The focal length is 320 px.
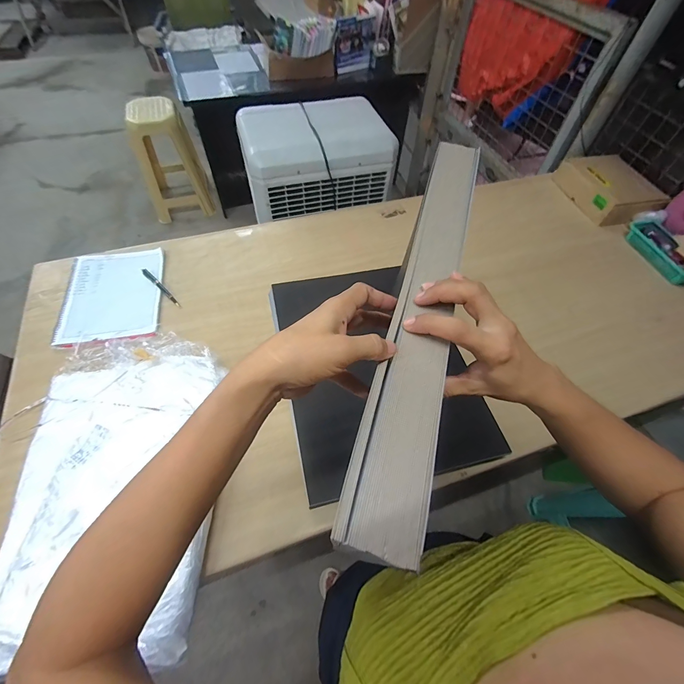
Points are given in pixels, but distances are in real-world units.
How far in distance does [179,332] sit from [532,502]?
161.5 centimetres

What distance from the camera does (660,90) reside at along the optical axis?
1048 mm

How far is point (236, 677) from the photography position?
1.13 m

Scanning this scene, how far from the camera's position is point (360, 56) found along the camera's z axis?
7.131 ft

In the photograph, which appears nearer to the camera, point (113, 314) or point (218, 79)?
point (113, 314)

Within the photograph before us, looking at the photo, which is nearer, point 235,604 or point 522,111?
point 235,604

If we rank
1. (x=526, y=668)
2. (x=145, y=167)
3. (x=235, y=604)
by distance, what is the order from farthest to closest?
(x=145, y=167) > (x=235, y=604) > (x=526, y=668)

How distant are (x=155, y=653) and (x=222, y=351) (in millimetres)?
506

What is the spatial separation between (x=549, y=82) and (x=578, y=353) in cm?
121.8

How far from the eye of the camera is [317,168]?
1.06m

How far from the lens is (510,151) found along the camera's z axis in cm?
167.0

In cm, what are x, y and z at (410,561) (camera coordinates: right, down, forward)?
(3.9, 12.7, 18.7)

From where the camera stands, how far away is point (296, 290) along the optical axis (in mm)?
803

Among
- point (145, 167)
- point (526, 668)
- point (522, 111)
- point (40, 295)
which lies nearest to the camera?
point (526, 668)

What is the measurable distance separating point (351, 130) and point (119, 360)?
102.2cm

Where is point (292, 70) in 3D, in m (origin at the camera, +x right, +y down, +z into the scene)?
(-0.308, -1.688, 2.020)

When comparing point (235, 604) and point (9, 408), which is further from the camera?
point (235, 604)

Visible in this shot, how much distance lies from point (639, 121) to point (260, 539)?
1.70 m

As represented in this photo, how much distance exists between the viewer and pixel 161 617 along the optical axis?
1.575 feet

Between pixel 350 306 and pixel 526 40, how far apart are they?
1902 millimetres

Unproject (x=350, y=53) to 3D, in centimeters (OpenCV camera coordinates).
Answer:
(5.8, -189.6, 213.4)

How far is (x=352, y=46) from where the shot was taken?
83.04 inches

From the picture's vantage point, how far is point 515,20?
57.16 inches
